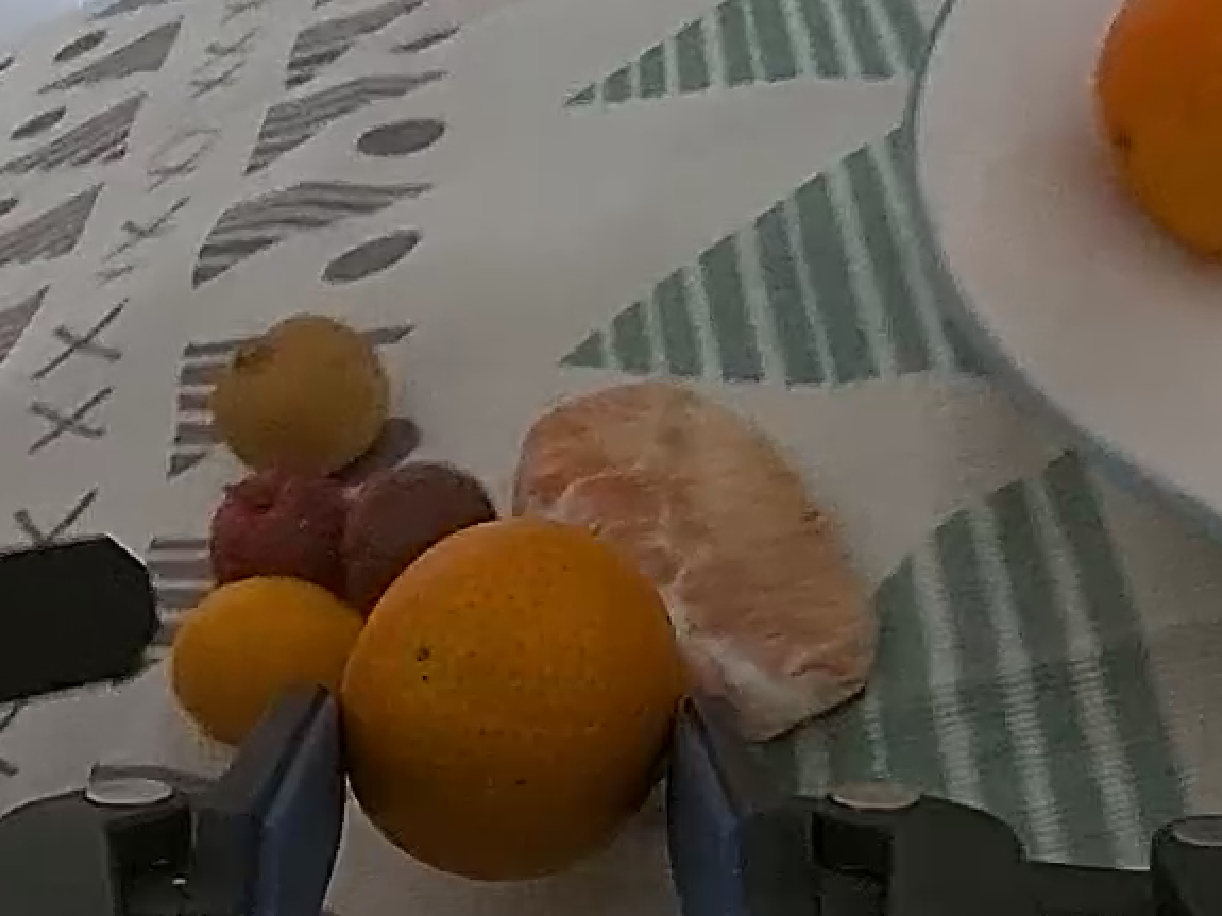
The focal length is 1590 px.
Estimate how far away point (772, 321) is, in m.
0.240
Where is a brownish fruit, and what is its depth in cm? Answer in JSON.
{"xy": [302, 389], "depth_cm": 24.7}
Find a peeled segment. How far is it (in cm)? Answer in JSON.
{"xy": [717, 545], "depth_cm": 19.4}
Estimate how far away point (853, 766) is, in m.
0.175
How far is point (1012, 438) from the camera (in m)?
0.202
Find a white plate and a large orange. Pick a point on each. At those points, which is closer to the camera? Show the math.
White plate: at (1108, 406), depth ≈ 16.1 cm
Large orange: at (515, 700), depth ≈ 13.2 cm
Compare the depths: 13.2 < 16.1
Closer to the camera: large orange
